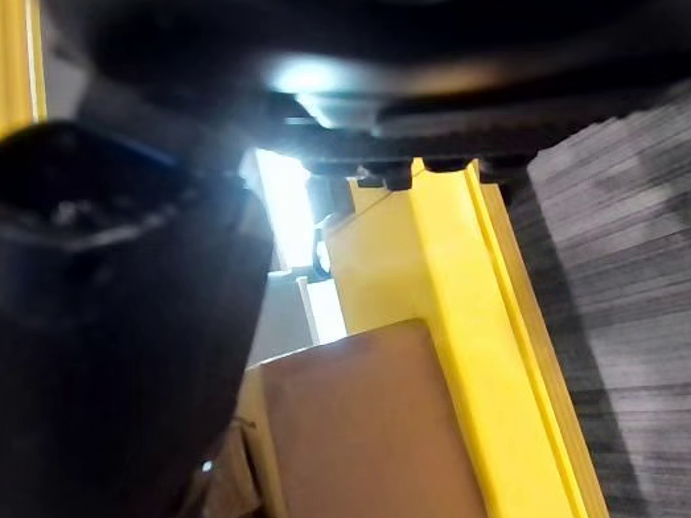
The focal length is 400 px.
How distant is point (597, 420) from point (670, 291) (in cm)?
27.6

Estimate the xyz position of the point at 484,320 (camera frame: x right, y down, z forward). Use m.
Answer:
(0.217, 0.097, 0.615)

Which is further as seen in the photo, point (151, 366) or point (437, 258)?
point (437, 258)

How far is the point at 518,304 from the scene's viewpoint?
0.563 m

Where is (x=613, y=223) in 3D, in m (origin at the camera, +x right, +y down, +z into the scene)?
(0.451, -0.058, 0.644)

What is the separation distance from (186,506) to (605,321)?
77.6 centimetres

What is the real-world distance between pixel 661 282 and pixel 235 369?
2.423 ft

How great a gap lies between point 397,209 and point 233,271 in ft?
2.291

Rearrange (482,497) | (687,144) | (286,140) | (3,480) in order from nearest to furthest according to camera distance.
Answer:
1. (3,480)
2. (286,140)
3. (687,144)
4. (482,497)

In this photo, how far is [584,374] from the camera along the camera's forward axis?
717 millimetres

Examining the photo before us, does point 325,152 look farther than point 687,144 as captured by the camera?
No

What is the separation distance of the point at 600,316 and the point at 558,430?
24.7 cm

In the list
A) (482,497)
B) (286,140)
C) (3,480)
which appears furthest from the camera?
(482,497)

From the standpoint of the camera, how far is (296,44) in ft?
0.149

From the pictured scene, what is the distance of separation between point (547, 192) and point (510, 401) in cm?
39.0

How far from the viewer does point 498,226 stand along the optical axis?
58.3 centimetres

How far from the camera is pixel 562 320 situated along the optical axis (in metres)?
0.739

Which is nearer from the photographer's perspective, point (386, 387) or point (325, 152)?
point (325, 152)

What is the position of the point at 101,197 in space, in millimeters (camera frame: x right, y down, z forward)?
(-29, -7, 50)

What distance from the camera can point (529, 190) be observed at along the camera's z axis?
76.3cm

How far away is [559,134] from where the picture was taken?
6.7 cm

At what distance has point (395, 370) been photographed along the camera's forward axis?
655 mm

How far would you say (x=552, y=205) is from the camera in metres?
0.727
